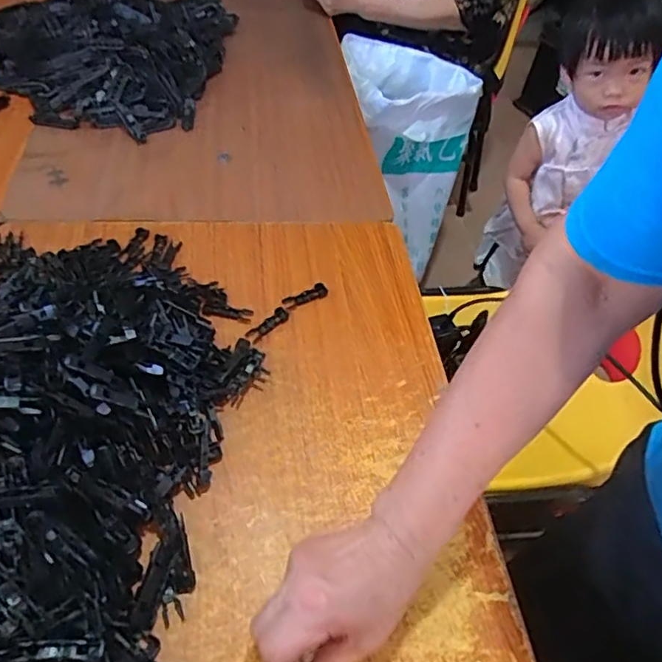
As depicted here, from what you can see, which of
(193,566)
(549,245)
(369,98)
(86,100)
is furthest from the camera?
(369,98)

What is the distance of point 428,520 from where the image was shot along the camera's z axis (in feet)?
1.29

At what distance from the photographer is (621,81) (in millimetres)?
854

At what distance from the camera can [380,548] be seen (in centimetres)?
39.4

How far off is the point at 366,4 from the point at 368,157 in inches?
18.78

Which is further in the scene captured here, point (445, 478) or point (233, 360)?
point (233, 360)

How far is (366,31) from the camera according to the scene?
4.016 ft

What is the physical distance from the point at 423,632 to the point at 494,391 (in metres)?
0.20

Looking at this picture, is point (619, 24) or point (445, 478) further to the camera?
point (619, 24)

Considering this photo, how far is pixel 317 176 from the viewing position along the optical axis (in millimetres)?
832

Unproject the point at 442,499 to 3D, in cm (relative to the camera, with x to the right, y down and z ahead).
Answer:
(7.5, 11.4, 39.5)

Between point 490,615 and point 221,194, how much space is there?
579mm

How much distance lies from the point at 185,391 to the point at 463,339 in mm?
434

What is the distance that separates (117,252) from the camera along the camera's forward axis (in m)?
0.64

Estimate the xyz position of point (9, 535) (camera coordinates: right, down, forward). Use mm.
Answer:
(-223, 141, 390)

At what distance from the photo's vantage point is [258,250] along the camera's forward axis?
67.3cm

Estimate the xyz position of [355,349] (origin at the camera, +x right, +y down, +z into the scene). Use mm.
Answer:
(26, 19, 609)

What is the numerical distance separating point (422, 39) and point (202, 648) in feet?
4.08

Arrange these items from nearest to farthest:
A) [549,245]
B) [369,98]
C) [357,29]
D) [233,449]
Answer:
[549,245] → [233,449] → [369,98] → [357,29]

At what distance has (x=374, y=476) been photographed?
52.2 centimetres

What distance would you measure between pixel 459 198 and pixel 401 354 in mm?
1203

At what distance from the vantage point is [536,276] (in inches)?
14.97

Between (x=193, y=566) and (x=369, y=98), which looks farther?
(x=369, y=98)
